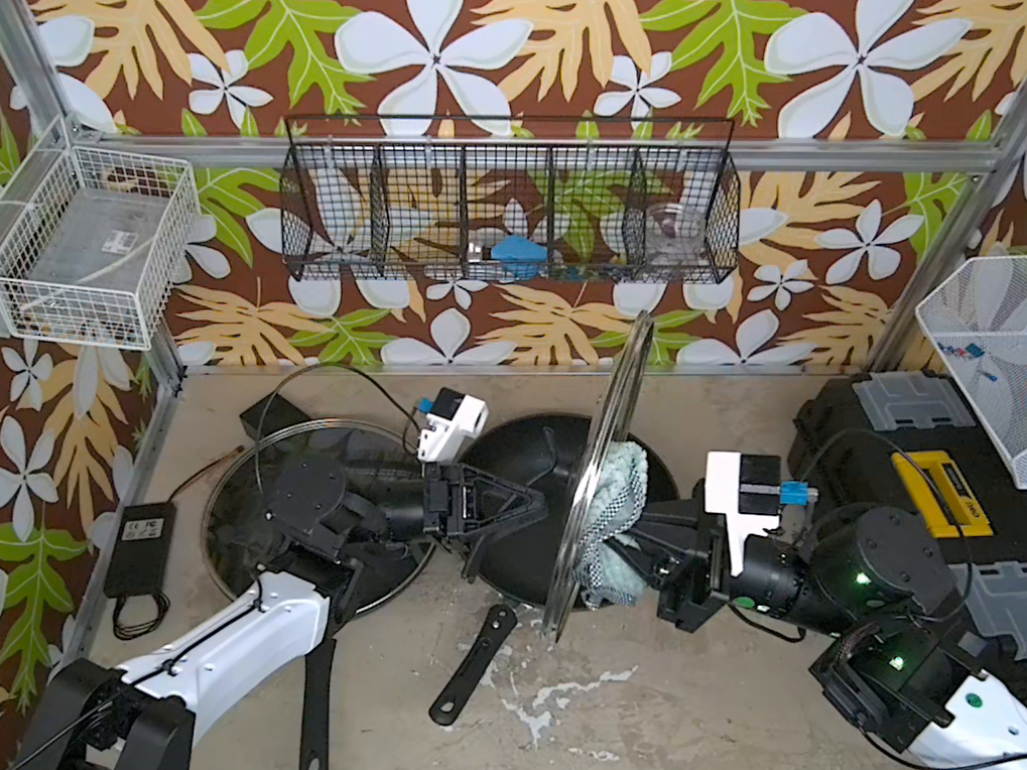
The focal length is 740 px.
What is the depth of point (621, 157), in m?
0.940
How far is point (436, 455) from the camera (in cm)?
66.3
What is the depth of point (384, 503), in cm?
65.5
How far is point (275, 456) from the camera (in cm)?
118.0
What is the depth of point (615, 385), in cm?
52.9
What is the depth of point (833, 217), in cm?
104.8
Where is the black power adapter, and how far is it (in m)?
(142, 552), 1.000 m
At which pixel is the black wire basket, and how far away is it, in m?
(471, 202), 0.992 m
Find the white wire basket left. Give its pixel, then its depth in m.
(91, 248), 0.873 m
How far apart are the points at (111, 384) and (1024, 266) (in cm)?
125.9
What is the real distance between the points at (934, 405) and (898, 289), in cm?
28.5
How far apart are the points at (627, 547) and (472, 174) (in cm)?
60.2
